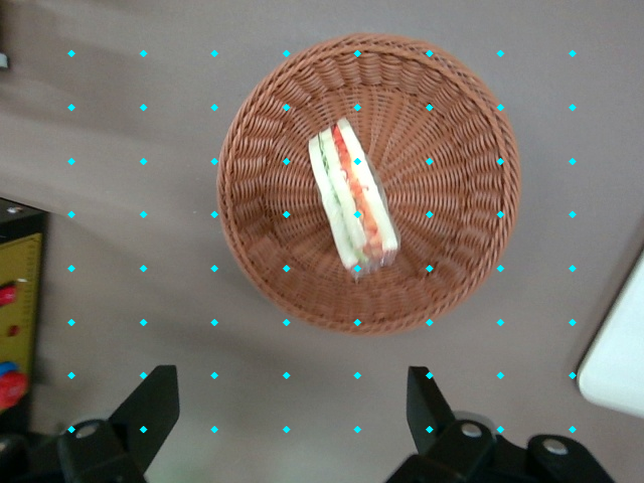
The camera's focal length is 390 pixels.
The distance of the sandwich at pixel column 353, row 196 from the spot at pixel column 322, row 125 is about 4.3 inches.
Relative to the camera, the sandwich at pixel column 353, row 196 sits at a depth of 13.4 inches.
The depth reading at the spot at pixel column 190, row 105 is 16.6 inches.
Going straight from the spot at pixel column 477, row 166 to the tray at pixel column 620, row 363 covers 12.2 inches.
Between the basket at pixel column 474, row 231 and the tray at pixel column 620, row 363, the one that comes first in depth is the basket.
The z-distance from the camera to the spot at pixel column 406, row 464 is 3.3 inches.
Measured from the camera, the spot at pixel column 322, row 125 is 16.0 inches away.
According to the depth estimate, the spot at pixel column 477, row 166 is 15.4 inches from the camera.
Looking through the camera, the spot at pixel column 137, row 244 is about 18.4 inches away.
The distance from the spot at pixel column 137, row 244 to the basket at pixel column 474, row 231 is 15.2 inches.
